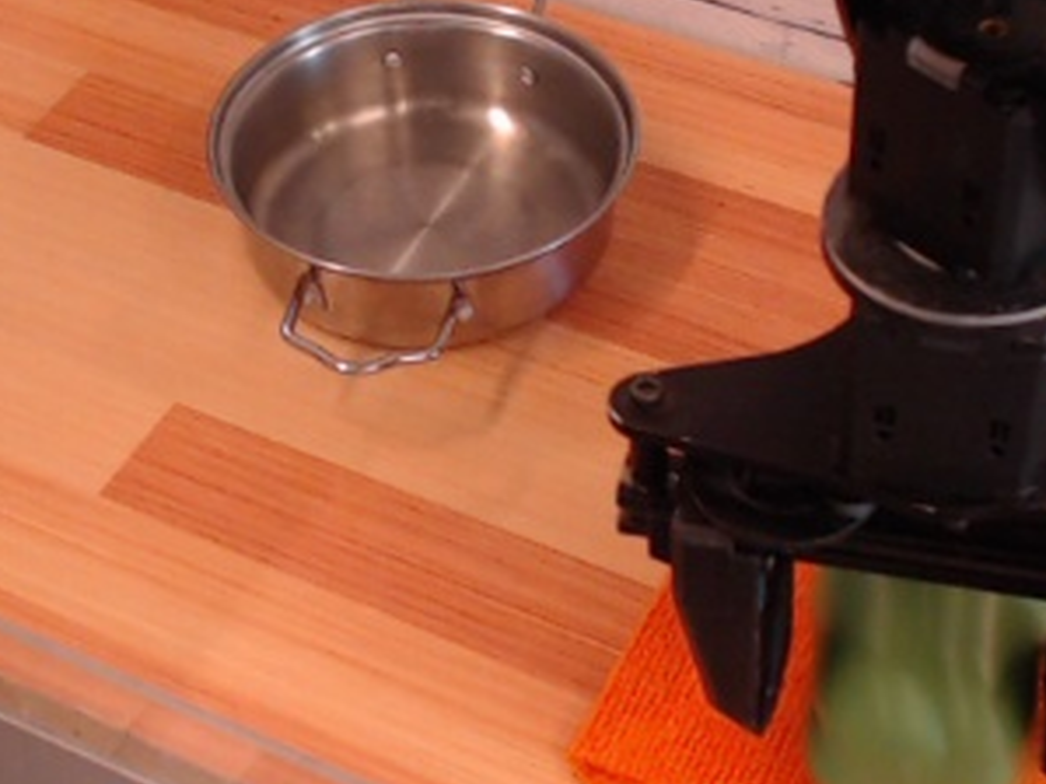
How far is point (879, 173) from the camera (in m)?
0.288
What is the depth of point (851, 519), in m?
0.339
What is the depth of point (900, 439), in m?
0.312
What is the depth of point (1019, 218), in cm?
27.3
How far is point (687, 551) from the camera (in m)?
0.337
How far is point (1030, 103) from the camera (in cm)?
26.0
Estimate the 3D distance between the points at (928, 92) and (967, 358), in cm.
4.5
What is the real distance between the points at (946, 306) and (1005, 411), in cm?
2.8
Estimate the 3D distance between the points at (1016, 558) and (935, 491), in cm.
2.5
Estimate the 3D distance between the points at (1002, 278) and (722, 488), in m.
0.073
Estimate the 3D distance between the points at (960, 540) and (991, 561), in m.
0.006
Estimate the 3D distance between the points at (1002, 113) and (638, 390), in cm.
9.2
